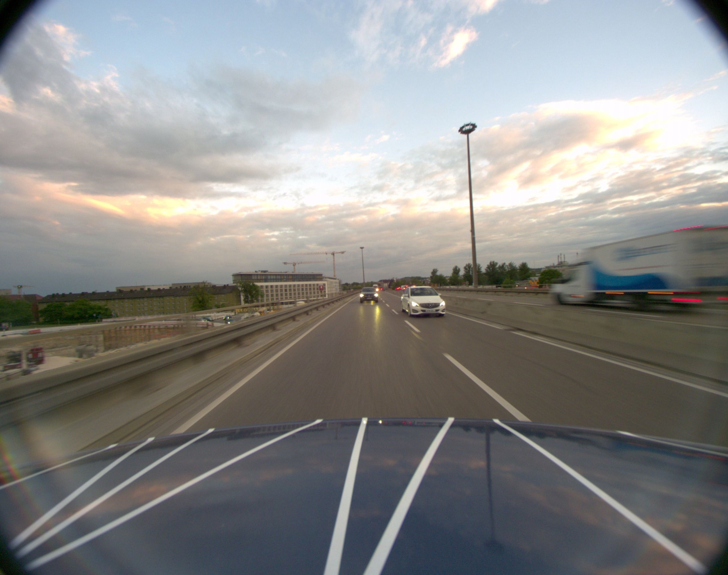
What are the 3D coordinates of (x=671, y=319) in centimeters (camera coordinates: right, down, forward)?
(1091, 103, 912)

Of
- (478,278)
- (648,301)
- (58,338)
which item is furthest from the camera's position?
(58,338)

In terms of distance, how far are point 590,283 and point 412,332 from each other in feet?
34.7

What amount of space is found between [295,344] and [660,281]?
13.5 metres

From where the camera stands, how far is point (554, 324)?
777cm

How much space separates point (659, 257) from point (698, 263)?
1168 millimetres

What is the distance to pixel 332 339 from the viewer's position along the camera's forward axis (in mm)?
8429

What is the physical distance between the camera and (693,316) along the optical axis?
884 centimetres

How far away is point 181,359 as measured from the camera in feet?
13.8

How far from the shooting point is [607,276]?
38.9 feet

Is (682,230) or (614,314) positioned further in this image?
(614,314)

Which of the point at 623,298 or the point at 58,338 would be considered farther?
the point at 58,338

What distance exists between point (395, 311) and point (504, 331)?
27.5 ft

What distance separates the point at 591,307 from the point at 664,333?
10.8 metres

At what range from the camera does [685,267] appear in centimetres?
887

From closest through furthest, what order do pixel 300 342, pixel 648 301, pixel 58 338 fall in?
pixel 300 342 < pixel 648 301 < pixel 58 338

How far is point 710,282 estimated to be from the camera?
27.1ft

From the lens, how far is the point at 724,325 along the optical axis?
7570mm

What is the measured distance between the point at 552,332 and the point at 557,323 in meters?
0.31

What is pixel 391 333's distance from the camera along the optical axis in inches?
356

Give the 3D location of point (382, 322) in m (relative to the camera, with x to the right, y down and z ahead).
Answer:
(0.77, 1.48, 11.66)

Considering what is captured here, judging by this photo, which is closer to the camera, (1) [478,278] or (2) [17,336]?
(1) [478,278]

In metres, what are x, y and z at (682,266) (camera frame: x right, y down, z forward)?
(11.11, -0.82, 8.95)
